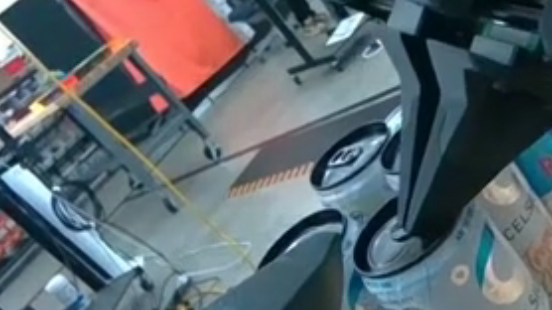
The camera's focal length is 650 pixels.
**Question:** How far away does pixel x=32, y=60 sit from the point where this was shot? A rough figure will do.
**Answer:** Close to 4.9 metres.

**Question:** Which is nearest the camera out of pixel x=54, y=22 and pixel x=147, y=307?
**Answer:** Pixel x=147, y=307 is in front.

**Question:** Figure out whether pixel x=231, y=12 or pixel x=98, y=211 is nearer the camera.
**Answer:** Pixel x=98, y=211 is the nearer one.

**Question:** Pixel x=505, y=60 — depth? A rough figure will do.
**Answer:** 0.2 metres.

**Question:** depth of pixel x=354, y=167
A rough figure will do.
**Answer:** That's 0.3 metres.

